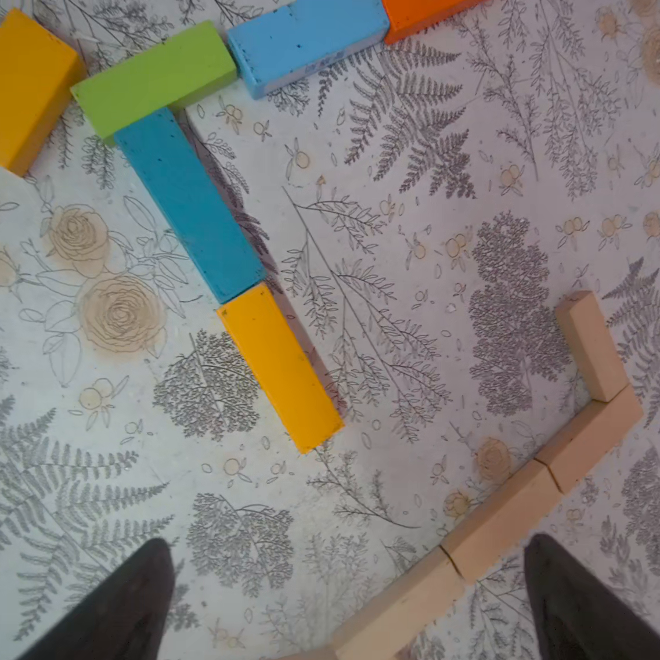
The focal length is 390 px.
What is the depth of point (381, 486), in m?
0.257
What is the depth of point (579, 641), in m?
0.075
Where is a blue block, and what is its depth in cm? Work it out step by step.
Pixel: (161, 155)
Endpoints: (168, 219), (217, 189)
Span in the image = √((217 − 168)² + (219 − 189)²) = 57 px
Actual span ≈ 2.8 cm
Depth = focal length × actual span / span in the image = 390 × 2.8 / 57 = 19.2 cm
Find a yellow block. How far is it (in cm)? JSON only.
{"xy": [2, 114], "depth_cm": 17.3}
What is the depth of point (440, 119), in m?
0.248
